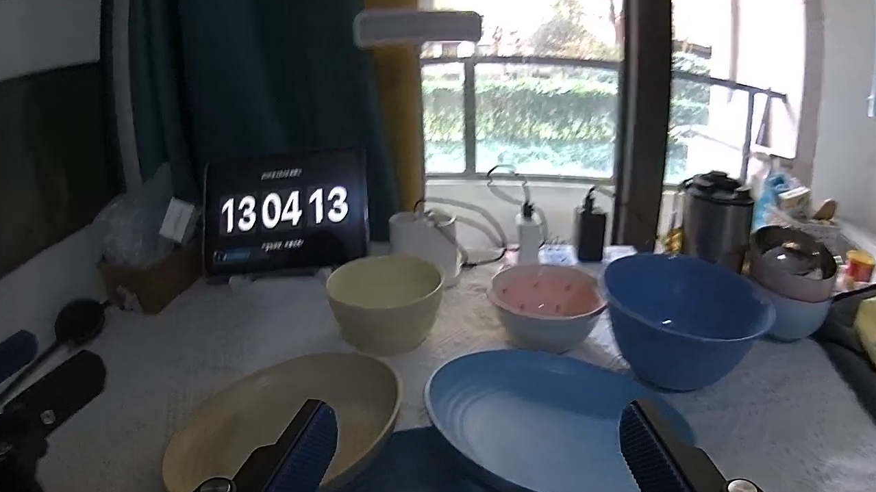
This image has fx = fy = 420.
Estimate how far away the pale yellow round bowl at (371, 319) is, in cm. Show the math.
Physical span ≈ 10.2 cm
Edges: (330, 304), (440, 304)
Span in the image = 440 - 330 = 110 px
Distance from the camera = focal length * physical span / span in the image = 420 * 10.2 / 110 = 38.9 cm
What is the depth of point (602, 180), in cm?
202.9
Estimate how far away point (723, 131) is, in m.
1.889
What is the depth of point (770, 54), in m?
1.623
